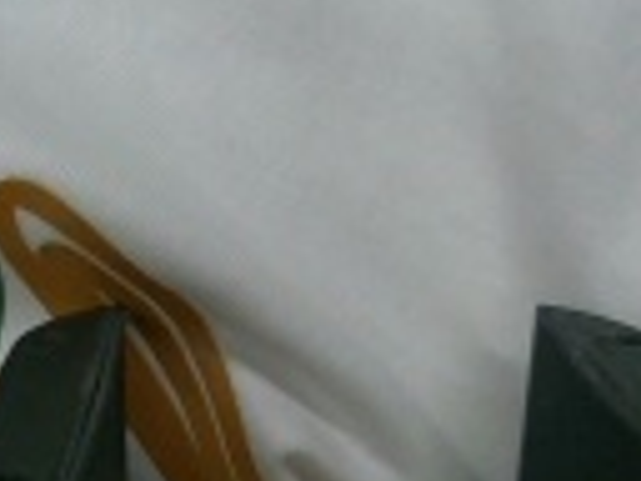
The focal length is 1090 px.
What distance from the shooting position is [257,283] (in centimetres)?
9.0

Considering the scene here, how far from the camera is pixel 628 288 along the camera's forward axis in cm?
10.0

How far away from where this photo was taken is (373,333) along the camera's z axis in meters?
0.092

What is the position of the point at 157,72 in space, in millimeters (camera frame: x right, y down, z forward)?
(-14, -14, 91)

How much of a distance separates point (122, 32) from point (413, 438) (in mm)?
41

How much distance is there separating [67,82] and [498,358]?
0.141 ft

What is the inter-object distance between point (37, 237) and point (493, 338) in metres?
0.039

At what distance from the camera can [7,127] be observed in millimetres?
87

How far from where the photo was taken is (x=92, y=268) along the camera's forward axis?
9.0 cm

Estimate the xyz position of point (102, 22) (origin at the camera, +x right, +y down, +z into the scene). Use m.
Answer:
(-0.018, -0.018, 0.090)

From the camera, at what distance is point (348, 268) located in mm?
92

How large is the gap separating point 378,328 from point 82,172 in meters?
0.028

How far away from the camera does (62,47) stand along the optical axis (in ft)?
0.292

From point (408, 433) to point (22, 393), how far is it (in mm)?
32

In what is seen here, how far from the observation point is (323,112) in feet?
0.309

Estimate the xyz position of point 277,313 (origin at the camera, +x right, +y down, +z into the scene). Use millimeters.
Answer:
(-4, 6, 90)

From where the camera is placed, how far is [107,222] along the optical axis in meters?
0.088
